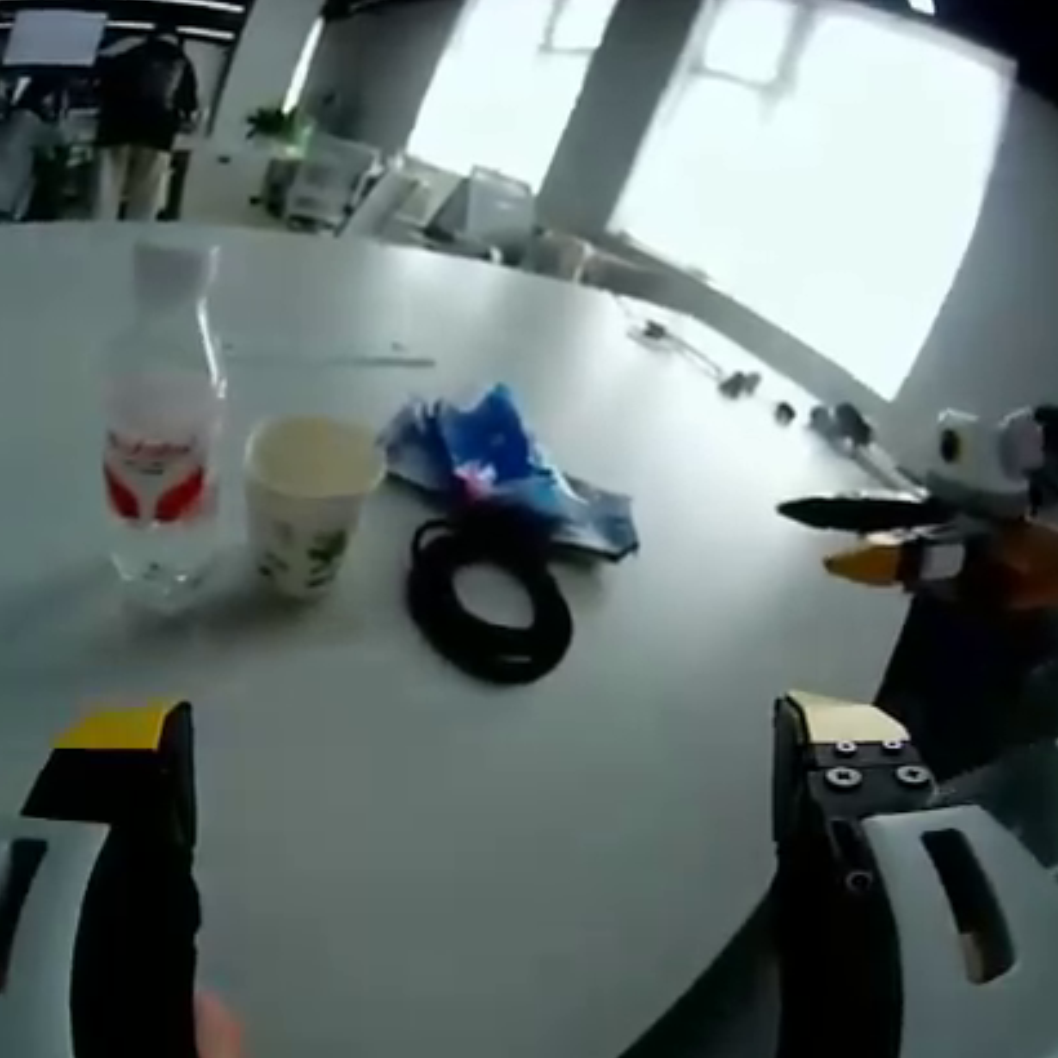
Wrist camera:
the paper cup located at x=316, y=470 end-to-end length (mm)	96
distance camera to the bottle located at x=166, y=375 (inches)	7.1
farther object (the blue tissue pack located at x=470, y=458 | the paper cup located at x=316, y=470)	blue tissue pack
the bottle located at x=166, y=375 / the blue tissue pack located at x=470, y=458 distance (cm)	26.8
